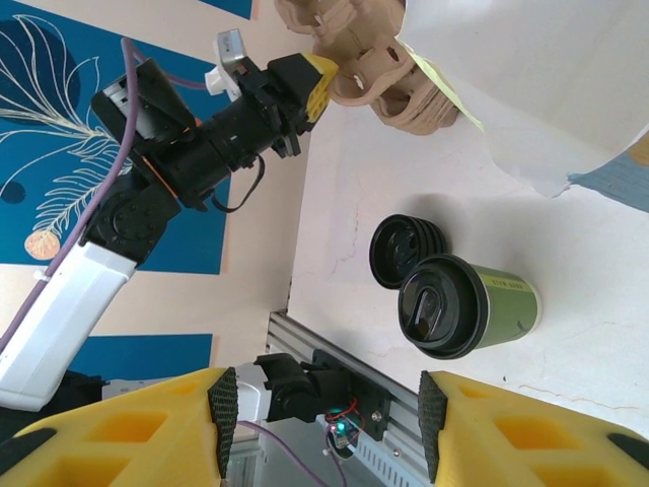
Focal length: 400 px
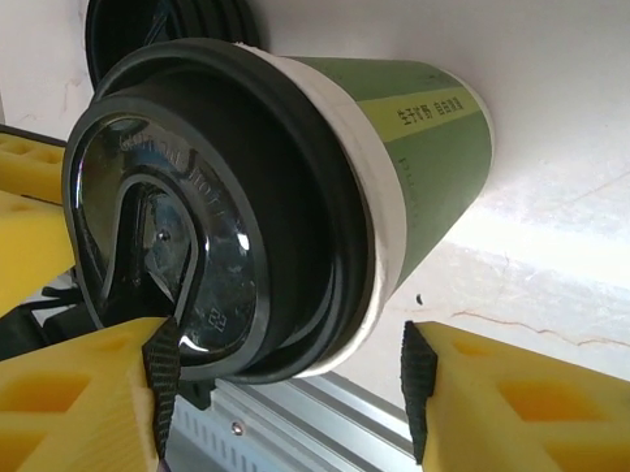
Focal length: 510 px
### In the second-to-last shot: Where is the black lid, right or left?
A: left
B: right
B

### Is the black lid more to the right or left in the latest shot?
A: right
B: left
B

